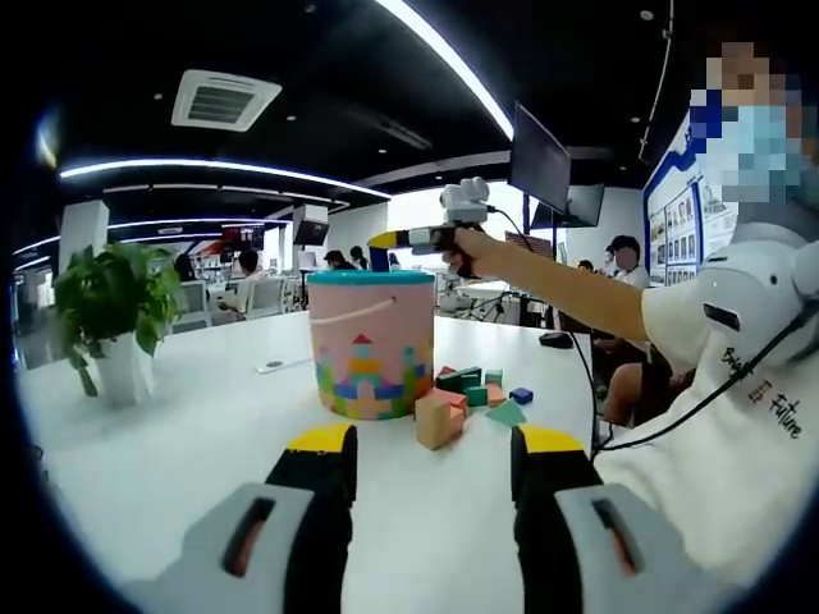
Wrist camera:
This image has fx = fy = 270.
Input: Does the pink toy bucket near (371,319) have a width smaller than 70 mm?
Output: No
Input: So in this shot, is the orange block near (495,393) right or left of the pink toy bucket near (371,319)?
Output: Right
